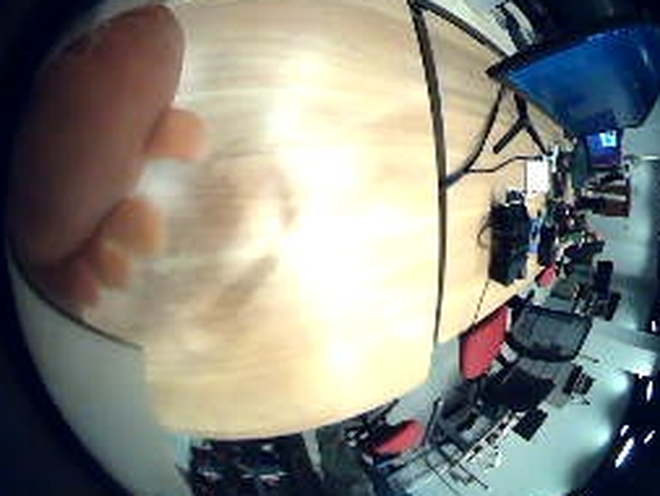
Query: camera to point column 447, row 90 distance pls
Result: 9.4 in
Query: camera to point column 361, row 84 distance pls
Result: 6.7 in
Query: camera to point column 395, row 142 distance pls
Result: 7.8 in
Query: camera to point column 413, row 165 distance pls
Result: 8.4 in
Query: camera to point column 288, row 257 distance pls
Result: 7.9 in
